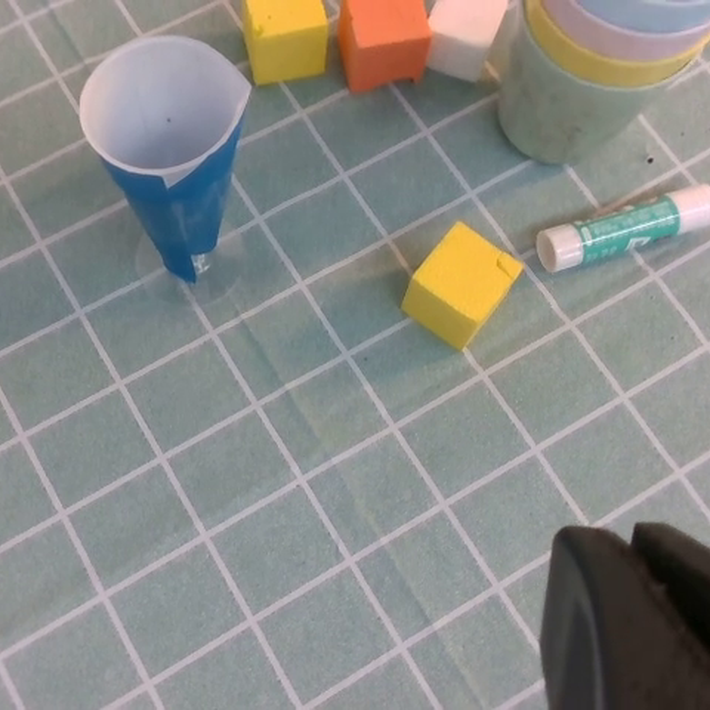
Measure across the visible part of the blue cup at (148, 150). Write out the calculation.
Physical span ≈ 5.4 cm
Edge pixels: (86, 137), (232, 169)
Apparent span = √((232 − 86)² + (169 − 137)²) = 149 px
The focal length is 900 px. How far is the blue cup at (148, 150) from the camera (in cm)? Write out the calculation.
Depth = focal length × physical span / apparent span = 900 × 5.4 / 149 = 32.6 cm
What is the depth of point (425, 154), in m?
0.44
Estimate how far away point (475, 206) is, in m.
0.43
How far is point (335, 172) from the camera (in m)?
0.44
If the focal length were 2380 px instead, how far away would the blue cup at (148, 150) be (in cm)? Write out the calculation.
Depth = focal length × physical span / apparent span = 2380 × 5.4 / 149 = 86.3 cm
